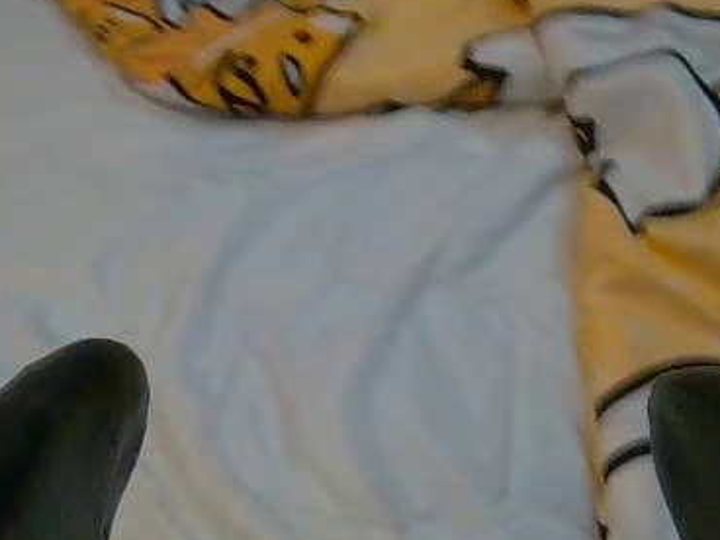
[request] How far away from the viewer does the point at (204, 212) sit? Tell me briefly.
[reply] Estimated at 15.3 inches.
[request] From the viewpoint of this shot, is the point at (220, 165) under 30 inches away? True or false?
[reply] True
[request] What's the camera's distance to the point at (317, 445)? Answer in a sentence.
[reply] It's 10.8 inches away.
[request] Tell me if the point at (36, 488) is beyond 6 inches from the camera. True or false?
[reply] False
